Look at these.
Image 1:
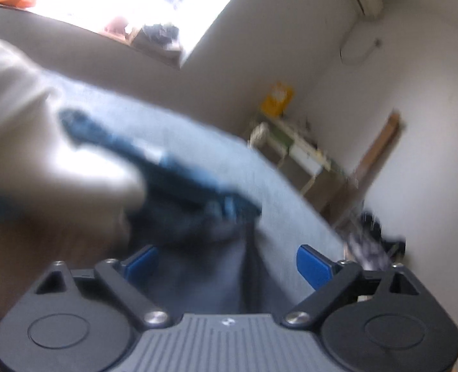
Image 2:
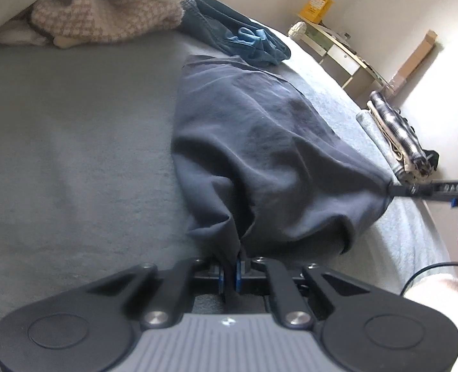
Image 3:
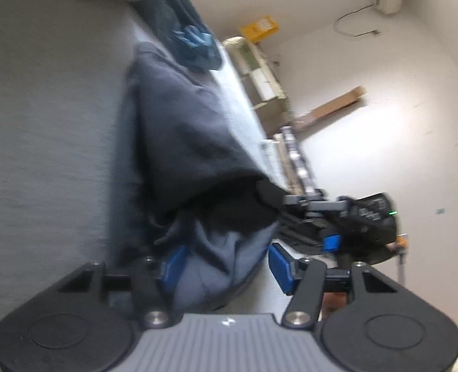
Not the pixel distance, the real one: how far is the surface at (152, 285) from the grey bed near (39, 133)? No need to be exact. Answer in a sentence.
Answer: The distance from the surface at (152, 285) to the grey bed near (39, 133) is 0.1 meters.
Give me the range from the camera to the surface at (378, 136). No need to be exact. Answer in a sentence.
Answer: The surface at (378, 136) has a depth from the camera of 1.8 meters.
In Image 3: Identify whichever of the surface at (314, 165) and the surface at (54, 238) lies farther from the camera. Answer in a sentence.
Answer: Of the pair the surface at (314, 165) and the surface at (54, 238), the one farther out is the surface at (314, 165).
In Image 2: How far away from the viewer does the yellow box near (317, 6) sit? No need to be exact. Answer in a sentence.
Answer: The yellow box near (317, 6) appears at a camera distance of 1.5 meters.
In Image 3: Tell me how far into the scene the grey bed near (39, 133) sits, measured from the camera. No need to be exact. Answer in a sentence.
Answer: In camera coordinates, the grey bed near (39, 133) has a depth of 0.1 meters.
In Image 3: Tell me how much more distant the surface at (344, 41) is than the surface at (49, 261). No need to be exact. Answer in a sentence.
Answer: The depth of the surface at (344, 41) minus the depth of the surface at (49, 261) comes out to 1.9 meters.
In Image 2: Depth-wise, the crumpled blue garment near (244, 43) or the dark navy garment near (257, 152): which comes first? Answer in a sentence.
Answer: From the camera's viewpoint, the closer of the crumpled blue garment near (244, 43) and the dark navy garment near (257, 152) is the dark navy garment.
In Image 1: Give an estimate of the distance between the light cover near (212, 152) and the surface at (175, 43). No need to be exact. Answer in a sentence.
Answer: distance from the light cover near (212, 152) to the surface at (175, 43) is roughly 1.3 meters
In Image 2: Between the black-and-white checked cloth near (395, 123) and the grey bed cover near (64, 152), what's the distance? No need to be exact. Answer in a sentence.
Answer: The black-and-white checked cloth near (395, 123) and the grey bed cover near (64, 152) are 0.7 meters apart.
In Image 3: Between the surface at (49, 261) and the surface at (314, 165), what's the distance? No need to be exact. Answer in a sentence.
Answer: The surface at (314, 165) lies at a distance from the surface at (49, 261) of about 2.0 meters.
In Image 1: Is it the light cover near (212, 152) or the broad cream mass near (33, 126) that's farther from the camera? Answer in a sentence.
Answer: In terms of distance to the camera, between the light cover near (212, 152) and the broad cream mass near (33, 126) the larger belongs to the light cover.
